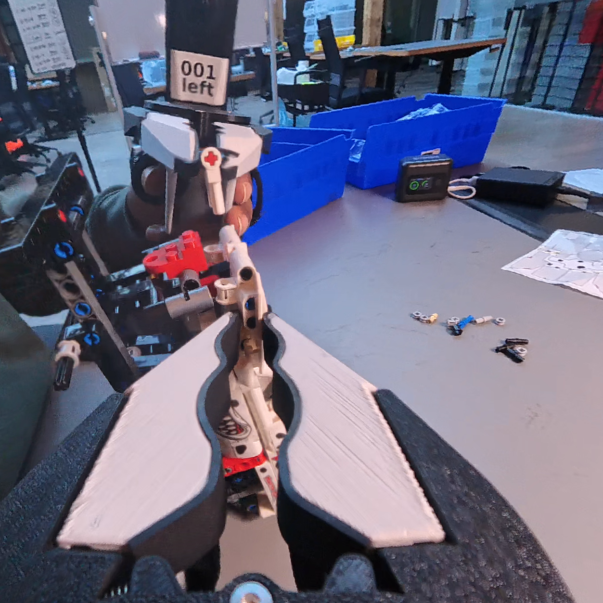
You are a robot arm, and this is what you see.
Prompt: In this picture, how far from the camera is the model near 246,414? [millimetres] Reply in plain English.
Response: From the lens, the model near 246,414 is about 151 millimetres away.

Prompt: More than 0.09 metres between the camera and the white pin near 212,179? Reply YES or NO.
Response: YES

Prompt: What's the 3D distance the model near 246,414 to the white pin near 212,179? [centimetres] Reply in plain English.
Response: The model near 246,414 and the white pin near 212,179 sit about 9.2 centimetres from each other.

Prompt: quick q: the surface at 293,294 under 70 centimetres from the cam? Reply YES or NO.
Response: YES

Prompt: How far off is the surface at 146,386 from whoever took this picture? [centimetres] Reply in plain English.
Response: The range from the camera to the surface at 146,386 is 9.1 centimetres.

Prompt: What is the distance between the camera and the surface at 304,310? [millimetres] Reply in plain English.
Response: Relative to the camera, the surface at 304,310 sits at a depth of 417 millimetres.

